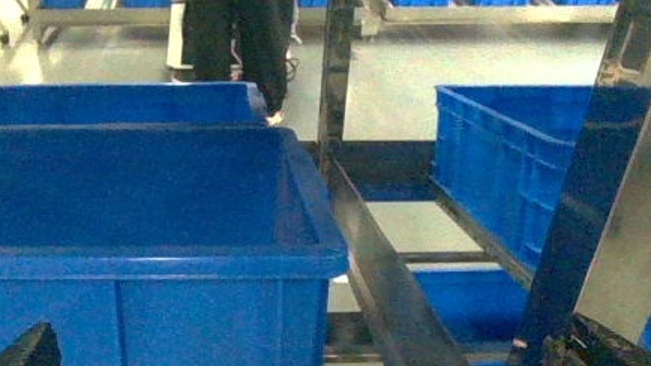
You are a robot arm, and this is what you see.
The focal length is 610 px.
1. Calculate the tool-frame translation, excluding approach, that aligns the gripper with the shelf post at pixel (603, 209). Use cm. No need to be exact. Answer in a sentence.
Go 13 cm right and 6 cm down.
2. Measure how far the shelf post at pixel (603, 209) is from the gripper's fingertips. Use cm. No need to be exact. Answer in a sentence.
That's about 20 cm.
